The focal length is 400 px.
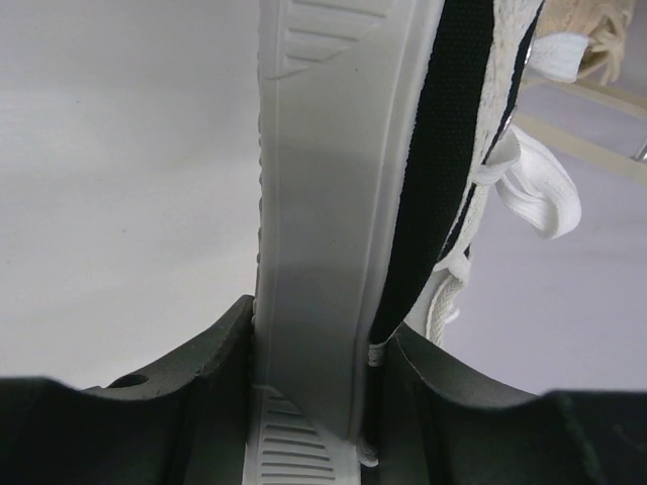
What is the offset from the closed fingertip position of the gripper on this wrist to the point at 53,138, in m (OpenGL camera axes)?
(-0.135, 0.075, -0.053)

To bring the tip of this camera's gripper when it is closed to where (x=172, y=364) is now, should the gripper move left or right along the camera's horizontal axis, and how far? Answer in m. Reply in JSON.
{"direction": "left", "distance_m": 0.027}

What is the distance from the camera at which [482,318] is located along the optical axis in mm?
647

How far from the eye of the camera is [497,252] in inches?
23.83

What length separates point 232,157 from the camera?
28.4 centimetres

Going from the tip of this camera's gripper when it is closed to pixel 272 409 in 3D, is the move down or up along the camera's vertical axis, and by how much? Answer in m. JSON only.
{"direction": "down", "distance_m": 0.022}

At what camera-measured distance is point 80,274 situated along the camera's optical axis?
256 millimetres

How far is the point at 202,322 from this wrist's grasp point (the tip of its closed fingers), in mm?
250

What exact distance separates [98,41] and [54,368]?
0.741ft

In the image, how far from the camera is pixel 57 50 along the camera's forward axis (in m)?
0.183

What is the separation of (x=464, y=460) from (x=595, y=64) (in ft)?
1.365

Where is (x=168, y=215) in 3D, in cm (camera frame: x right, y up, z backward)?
(-10.8, 2.1, -27.6)

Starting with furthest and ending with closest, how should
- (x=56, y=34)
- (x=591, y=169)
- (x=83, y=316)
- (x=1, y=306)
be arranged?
(x=591, y=169) → (x=83, y=316) → (x=1, y=306) → (x=56, y=34)

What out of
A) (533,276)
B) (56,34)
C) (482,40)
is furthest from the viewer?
(533,276)

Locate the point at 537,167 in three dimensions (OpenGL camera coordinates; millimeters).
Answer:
(74, 27, -135)

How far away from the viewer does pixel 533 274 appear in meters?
0.574

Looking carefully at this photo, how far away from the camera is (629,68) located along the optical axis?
1.426 ft

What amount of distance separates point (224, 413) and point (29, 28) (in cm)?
19.5

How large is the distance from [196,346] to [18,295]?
0.696ft

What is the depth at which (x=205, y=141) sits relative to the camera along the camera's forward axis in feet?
0.863

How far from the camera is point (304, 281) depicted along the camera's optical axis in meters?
0.093

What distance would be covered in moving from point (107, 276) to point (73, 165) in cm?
8.6

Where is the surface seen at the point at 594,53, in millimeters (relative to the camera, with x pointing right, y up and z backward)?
(234, 166, -338)

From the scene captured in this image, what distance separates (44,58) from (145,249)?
0.432ft

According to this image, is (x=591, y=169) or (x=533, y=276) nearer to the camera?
(x=591, y=169)

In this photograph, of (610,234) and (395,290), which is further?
(610,234)

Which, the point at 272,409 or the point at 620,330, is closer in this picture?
the point at 272,409
